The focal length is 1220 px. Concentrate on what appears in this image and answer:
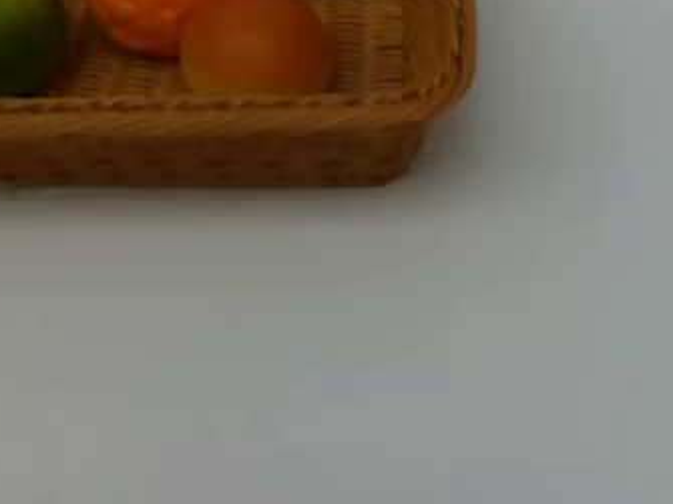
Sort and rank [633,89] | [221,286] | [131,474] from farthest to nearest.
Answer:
[633,89] > [221,286] > [131,474]

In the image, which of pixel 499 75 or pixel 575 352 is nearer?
pixel 575 352

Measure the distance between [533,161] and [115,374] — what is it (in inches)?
8.04

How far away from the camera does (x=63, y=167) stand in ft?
1.749

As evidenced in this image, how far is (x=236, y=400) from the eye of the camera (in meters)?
0.464

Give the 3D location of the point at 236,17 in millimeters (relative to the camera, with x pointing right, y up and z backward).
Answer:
(-42, 99, -526)

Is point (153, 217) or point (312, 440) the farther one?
point (153, 217)

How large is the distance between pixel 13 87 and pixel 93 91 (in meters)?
0.042

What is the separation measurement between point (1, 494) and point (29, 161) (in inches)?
5.88

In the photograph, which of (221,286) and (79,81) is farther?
(79,81)

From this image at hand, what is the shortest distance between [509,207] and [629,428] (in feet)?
0.408

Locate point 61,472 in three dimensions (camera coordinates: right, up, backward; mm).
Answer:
(-97, -79, -447)

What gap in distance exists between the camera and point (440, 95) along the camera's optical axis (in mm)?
480

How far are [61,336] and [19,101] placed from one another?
0.303ft

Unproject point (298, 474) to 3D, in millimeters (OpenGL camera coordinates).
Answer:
(-14, -80, -438)

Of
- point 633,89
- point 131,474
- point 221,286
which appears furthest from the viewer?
point 633,89

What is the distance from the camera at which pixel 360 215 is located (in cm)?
52.8

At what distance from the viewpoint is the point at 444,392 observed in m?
0.458

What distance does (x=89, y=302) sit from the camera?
50.4cm

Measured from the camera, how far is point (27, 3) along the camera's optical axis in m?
0.544

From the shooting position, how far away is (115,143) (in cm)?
51.0

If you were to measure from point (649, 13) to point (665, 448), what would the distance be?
27.0 centimetres

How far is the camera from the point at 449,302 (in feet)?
1.607
